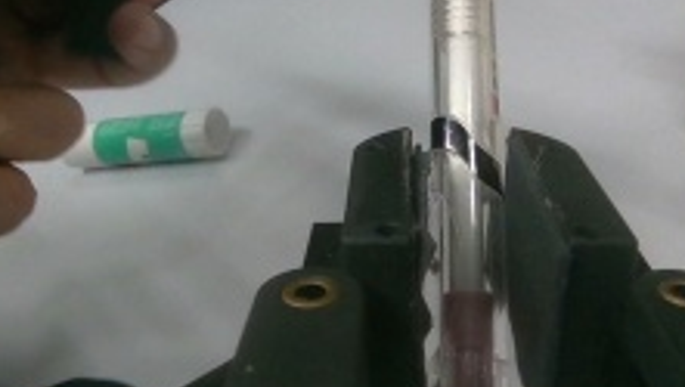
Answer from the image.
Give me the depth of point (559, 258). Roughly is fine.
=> About 7 cm from the camera.
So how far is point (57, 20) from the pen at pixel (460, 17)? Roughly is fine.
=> Close to 15 cm.
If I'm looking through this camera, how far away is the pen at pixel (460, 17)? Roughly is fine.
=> 9 cm, roughly.
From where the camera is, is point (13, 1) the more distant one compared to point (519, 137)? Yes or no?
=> Yes.
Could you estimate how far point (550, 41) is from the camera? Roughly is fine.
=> 32 cm, roughly.
